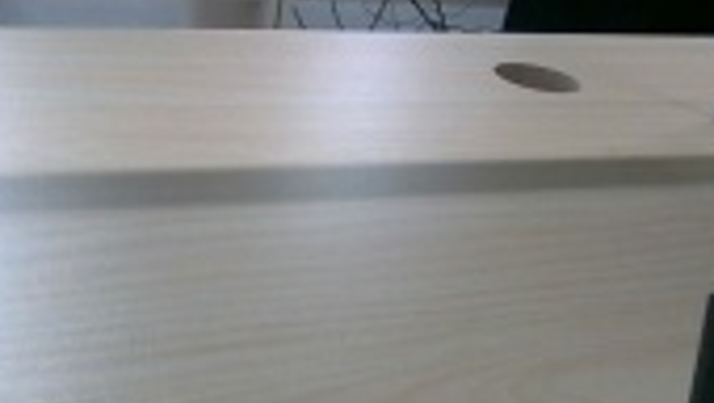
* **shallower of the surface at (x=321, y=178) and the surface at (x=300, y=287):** The surface at (x=300, y=287)
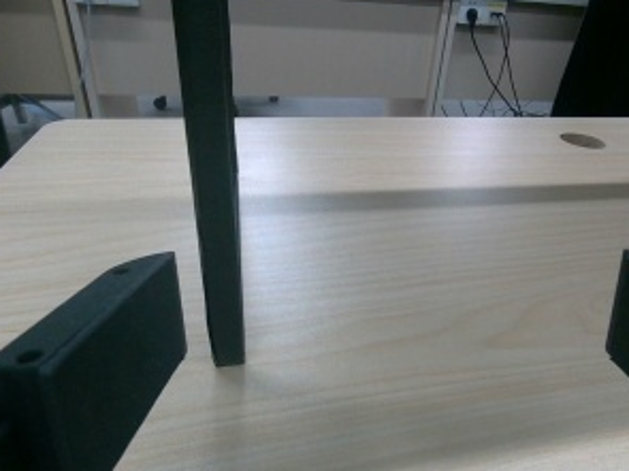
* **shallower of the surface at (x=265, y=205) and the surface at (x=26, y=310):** The surface at (x=26, y=310)
